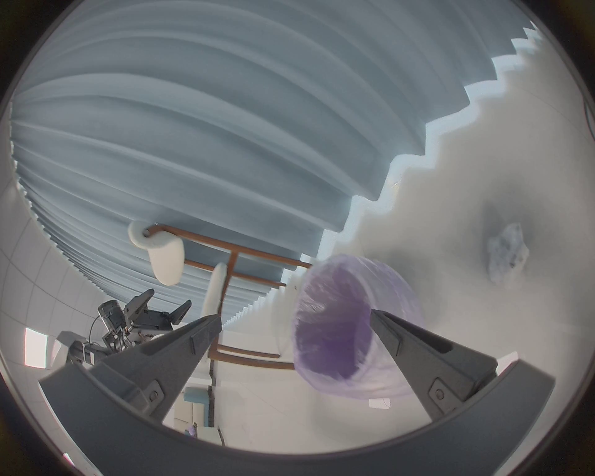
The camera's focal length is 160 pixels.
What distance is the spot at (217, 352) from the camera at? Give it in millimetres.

396

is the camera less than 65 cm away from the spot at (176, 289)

no

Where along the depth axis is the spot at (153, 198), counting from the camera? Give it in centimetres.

45.9

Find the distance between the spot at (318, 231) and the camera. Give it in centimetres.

74.0

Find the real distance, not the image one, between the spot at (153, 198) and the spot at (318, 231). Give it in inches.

27.4

